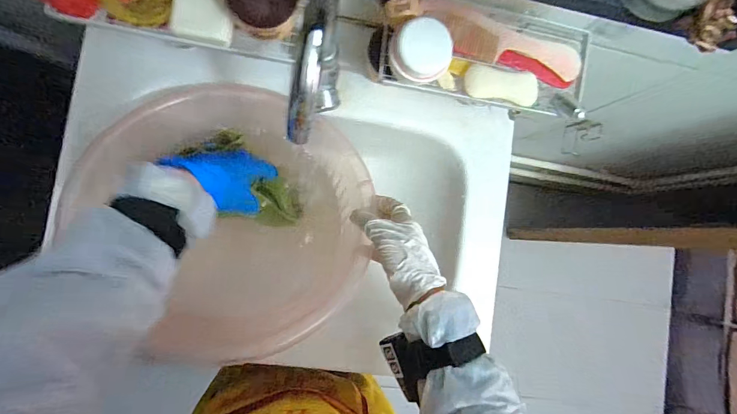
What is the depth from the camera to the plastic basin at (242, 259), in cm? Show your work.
Edge pixels: (59, 205), (369, 205)
Actual size across the line of sight ≈ 40.9 cm
Size in the image = 369 − 59 = 310 px
Focal length ≈ 380 px
Distance from the camera = focal length × actual size / size in the image = 380 × 40.9 / 310 = 50.1 cm
